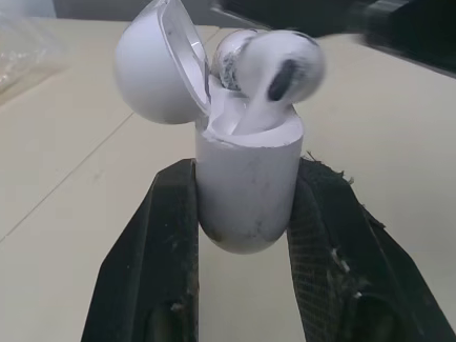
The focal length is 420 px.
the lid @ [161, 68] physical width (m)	0.019
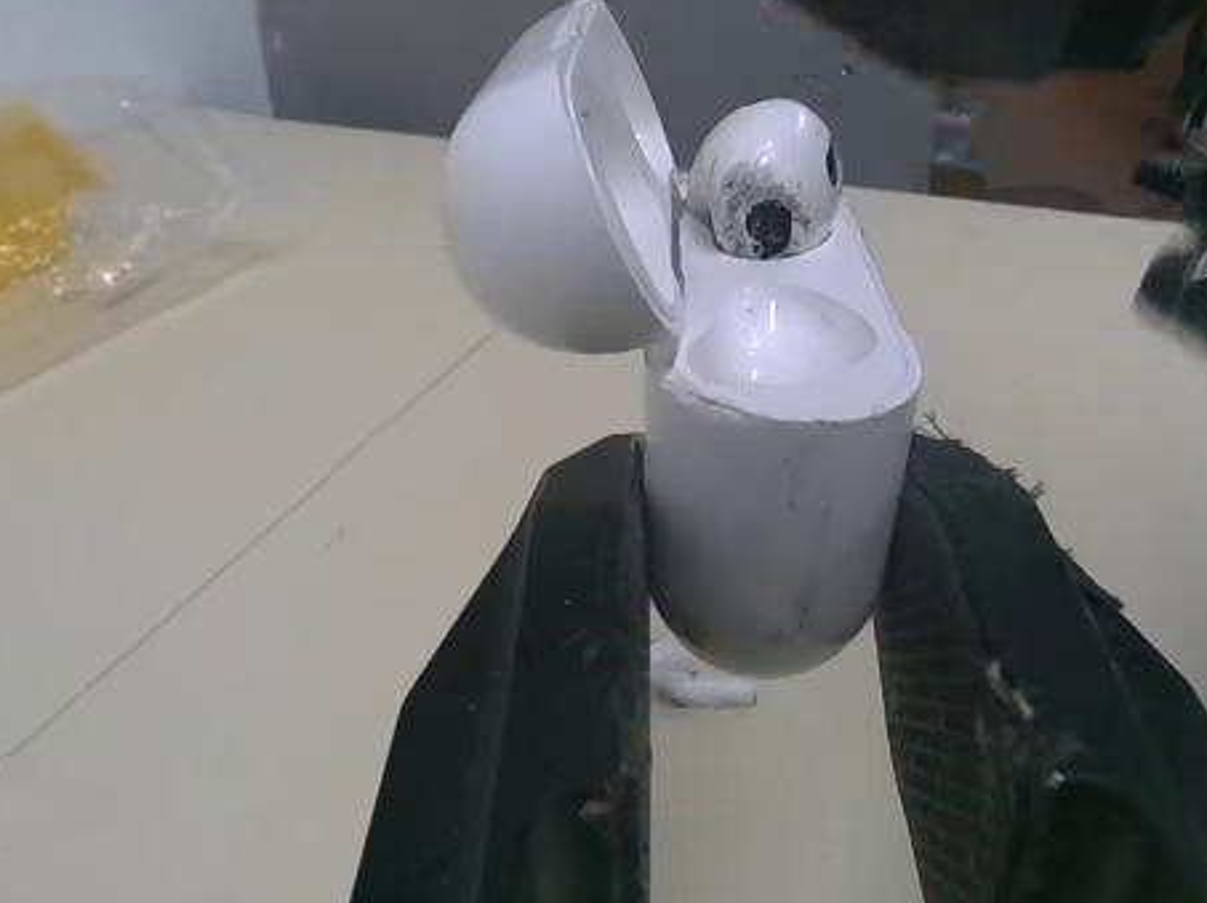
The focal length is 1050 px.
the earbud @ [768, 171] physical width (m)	0.012
